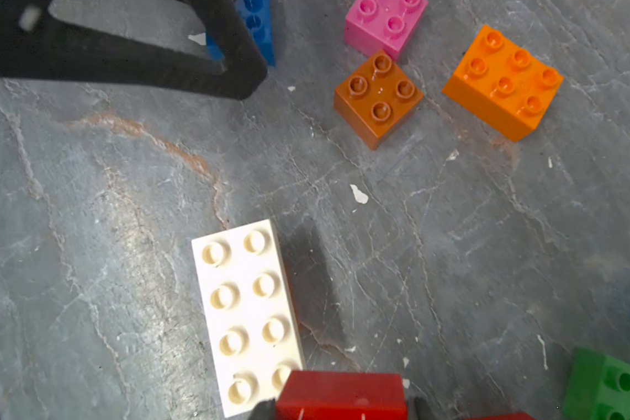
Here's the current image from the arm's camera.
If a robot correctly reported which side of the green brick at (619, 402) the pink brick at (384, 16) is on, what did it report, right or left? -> left
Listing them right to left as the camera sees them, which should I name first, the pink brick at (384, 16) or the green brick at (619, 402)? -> the green brick
